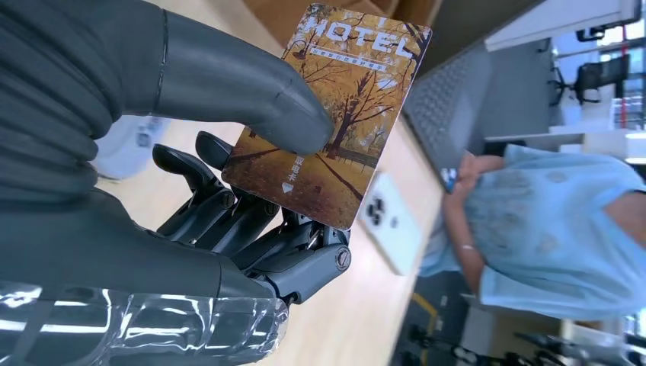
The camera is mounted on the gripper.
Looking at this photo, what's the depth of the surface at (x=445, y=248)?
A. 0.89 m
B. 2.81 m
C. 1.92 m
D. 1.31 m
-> A.
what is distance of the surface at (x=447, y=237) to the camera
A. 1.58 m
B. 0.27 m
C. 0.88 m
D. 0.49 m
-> C.
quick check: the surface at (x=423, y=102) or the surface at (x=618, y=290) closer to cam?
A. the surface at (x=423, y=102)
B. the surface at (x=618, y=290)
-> A.
